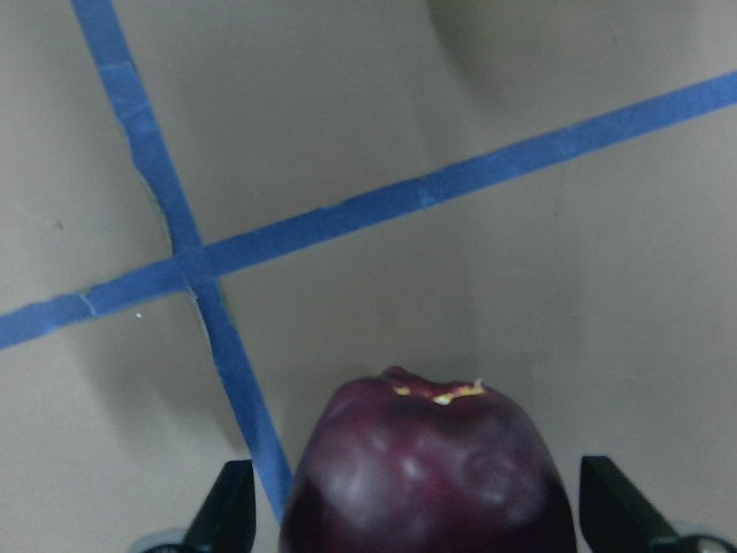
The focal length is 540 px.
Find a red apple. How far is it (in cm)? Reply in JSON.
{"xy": [416, 466], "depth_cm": 12.7}
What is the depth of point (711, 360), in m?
0.190
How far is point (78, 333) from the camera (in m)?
0.157
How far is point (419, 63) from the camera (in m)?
0.154
